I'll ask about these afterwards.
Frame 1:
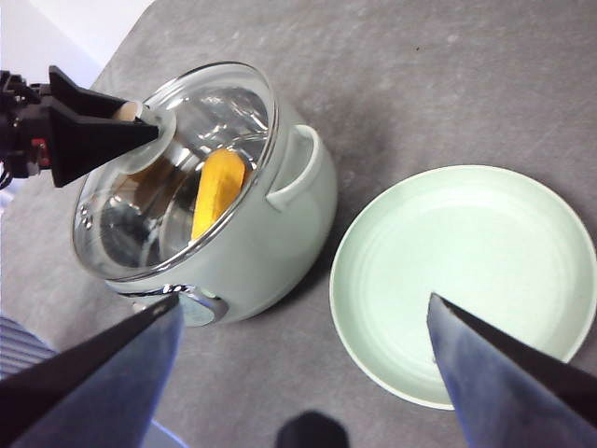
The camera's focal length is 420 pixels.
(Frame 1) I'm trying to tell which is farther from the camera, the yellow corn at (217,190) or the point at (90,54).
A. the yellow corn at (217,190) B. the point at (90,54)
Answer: B
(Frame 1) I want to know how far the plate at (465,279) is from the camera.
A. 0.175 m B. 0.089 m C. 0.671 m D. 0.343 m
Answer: D
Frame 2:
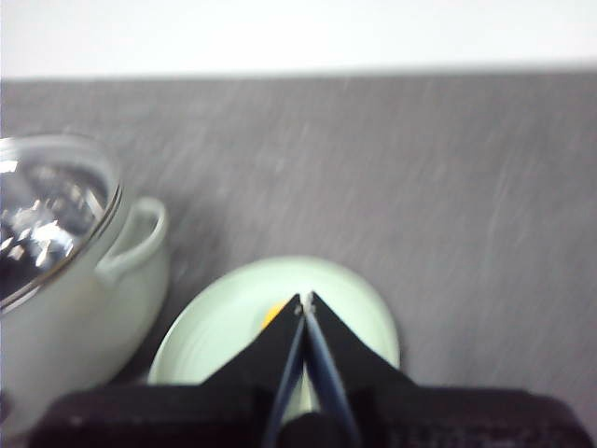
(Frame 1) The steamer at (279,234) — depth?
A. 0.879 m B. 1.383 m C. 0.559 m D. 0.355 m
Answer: D
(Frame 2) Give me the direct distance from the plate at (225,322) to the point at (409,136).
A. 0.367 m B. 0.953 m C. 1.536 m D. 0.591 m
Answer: A
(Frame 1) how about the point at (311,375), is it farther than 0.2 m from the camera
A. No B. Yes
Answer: B
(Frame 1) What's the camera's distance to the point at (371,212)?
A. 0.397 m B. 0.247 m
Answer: A
